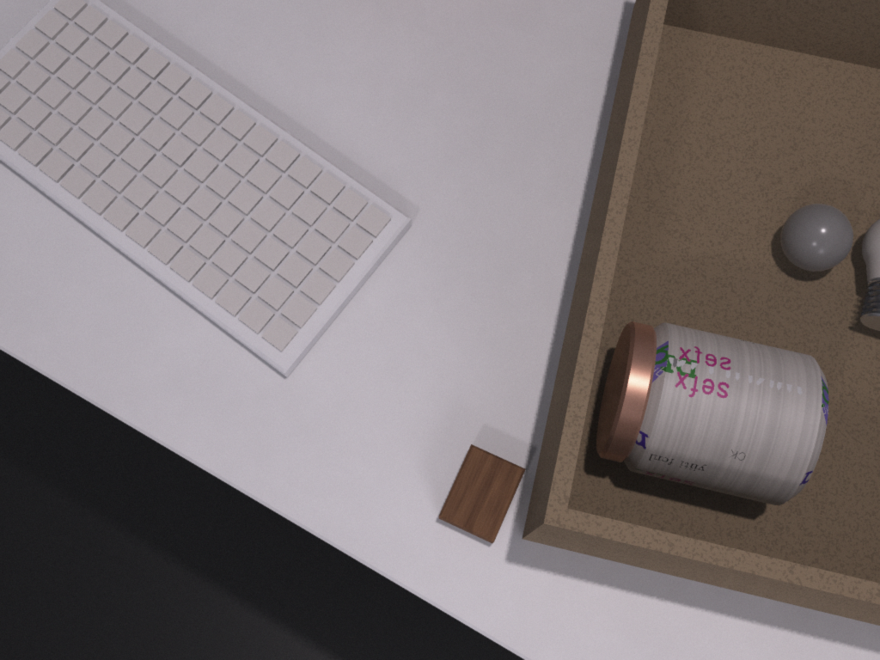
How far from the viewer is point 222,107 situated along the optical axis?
0.632m

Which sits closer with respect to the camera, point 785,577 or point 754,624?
point 785,577

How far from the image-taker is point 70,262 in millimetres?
620

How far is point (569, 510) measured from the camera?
459mm

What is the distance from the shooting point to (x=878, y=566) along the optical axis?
0.566 m

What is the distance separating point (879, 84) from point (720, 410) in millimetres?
304

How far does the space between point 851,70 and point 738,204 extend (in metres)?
0.133

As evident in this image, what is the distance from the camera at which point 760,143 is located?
0.642m

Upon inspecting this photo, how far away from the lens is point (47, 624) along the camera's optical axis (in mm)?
1442

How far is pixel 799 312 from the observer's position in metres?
0.609

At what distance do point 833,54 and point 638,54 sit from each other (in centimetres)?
20.6

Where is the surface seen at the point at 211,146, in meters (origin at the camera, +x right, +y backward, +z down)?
(-0.151, -0.624, -0.121)

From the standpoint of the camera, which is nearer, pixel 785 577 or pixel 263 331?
pixel 785 577

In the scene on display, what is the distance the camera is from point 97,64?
64.3 cm

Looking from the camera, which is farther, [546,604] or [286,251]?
[286,251]

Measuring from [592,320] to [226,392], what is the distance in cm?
24.4

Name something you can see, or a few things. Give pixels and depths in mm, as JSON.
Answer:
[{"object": "jar", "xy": [713, 412], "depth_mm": 503}, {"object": "keyboard", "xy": [188, 178], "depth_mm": 618}]

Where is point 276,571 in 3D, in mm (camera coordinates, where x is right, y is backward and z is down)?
(-253, -1465, 373)
